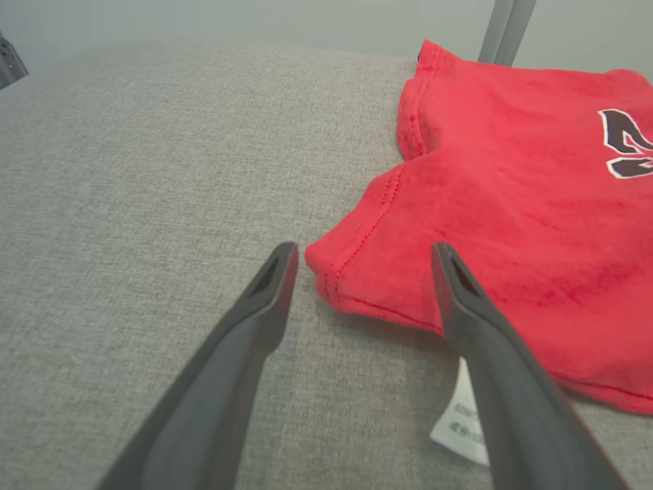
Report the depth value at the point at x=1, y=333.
13.1 cm.
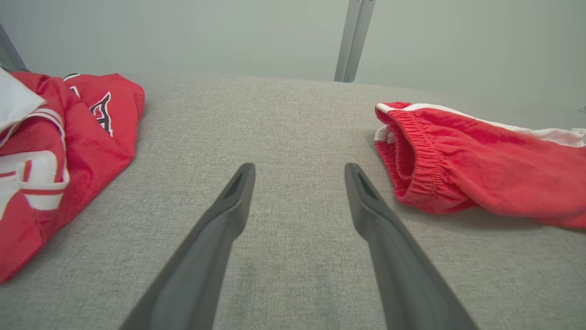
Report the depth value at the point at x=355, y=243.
16.6 cm.
